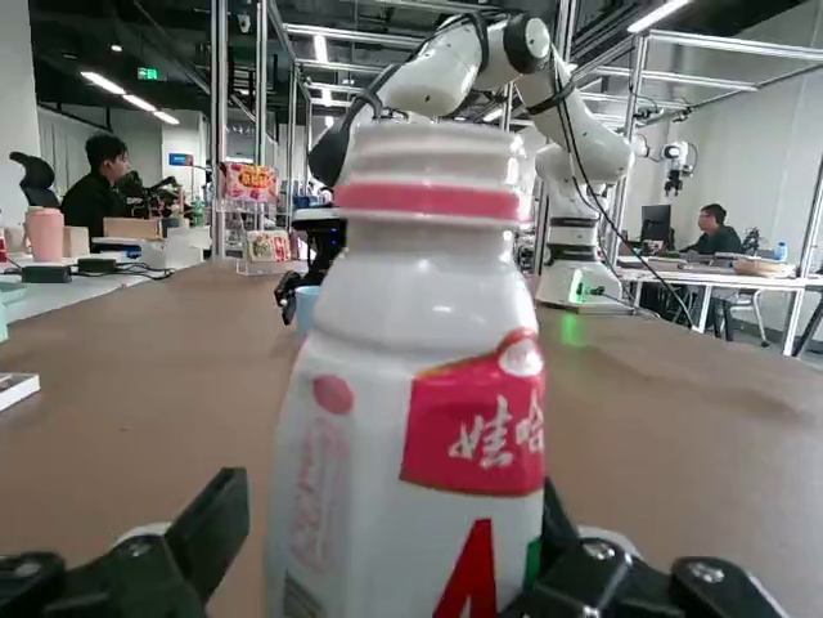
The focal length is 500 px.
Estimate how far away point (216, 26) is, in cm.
162.0
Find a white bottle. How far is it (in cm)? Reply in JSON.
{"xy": [406, 479], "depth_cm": 8.5}
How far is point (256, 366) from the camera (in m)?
0.581
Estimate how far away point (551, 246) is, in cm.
118.4
